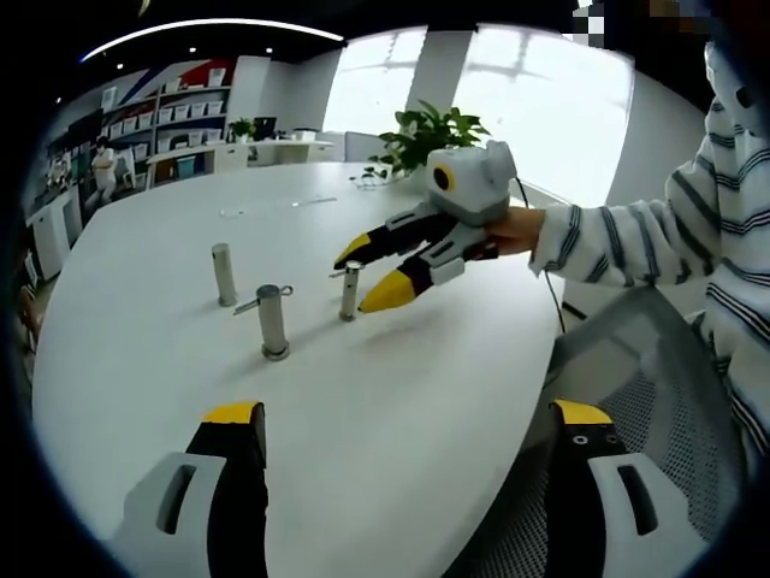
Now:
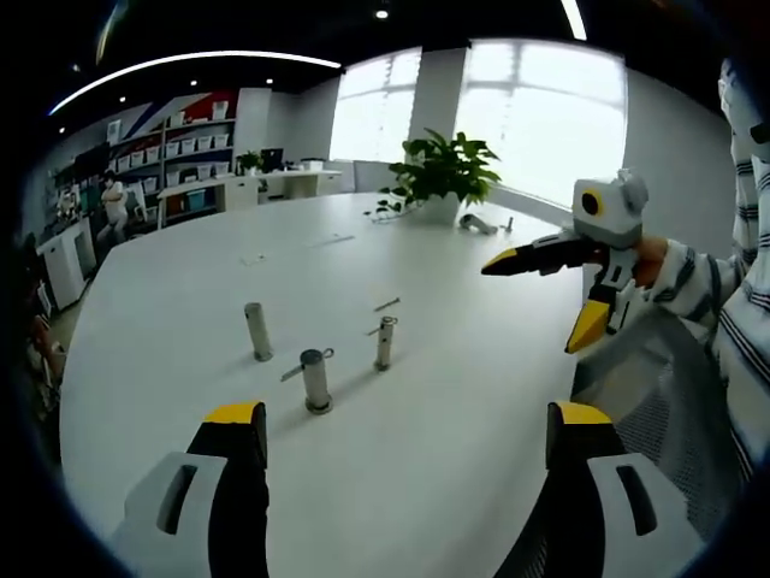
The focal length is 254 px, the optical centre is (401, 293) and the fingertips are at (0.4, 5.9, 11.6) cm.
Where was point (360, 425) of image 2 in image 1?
[317, 375]
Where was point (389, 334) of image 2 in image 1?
[354, 279]
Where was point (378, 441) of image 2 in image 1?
[334, 393]
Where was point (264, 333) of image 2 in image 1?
[230, 276]
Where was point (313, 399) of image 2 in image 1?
[269, 343]
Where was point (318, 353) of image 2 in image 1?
[275, 288]
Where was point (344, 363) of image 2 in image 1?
[308, 311]
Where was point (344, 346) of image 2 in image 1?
[310, 295]
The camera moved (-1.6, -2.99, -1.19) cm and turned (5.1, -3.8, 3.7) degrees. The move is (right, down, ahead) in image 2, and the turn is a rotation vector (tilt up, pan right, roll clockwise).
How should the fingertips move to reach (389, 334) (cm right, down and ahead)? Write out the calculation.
Same point in image 1: (354, 279)
Lens distortion: small
Corrected for the turn = (354, 279) rotated by (-5.1, 3.8, -3.7) degrees = (371, 304)
Parallax in y = 304 - 334 = -30 px
Pixels from centre = 304 - 293 = 11 px
Depth = (focal length * move down - pixels from centre * move ahead) / parallax = (254 * (-2.99) - 11 * (-1.19)) / (-30) = (-759.46 - (-13.09)) / (-30) = -746.37 / (-30) = 24.9 cm
Right of the camera = (x - centre x) * depth / focal length = (389 - 401) * 24.9 / 254 = -1.2 cm
Down from the camera = (y - centre y) * depth / focal length = (334 - 293) * 24.9 / 254 = 4.0 cm
Offset = (right, down, depth) - fingertips = (-1.2, 4.0, 24.9) - (0.4, 5.9, 11.6) = (-1.6, -1.9, 13.3) cm
Is that point where the fingertips would close? no
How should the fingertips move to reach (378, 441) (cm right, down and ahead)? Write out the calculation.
Same point in image 1: (334, 393)
Lens distortion: too large to triangulate
Estimated depth ~ 19.6 cm
Right of the camera ~ -2.0 cm
Down from the camera ~ 12.9 cm
Offset = (right, down, depth) - fingertips = (-2.0, 12.9, 19.6) - (0.4, 5.9, 11.6) = (-2.4, 7.0, 8.0) cm
Is that point where the fingertips would close? no
